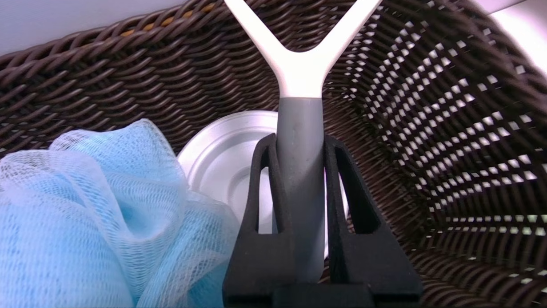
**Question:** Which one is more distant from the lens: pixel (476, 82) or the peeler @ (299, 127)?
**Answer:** pixel (476, 82)

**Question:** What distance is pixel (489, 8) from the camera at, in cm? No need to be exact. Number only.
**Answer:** 26

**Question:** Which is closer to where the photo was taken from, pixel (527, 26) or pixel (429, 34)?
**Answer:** pixel (429, 34)

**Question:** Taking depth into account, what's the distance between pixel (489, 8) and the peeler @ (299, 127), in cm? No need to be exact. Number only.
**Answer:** 28

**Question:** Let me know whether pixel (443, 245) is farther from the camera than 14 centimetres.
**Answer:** yes

